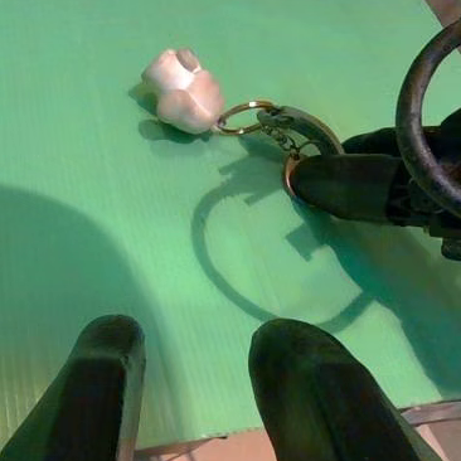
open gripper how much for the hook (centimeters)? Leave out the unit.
3.6
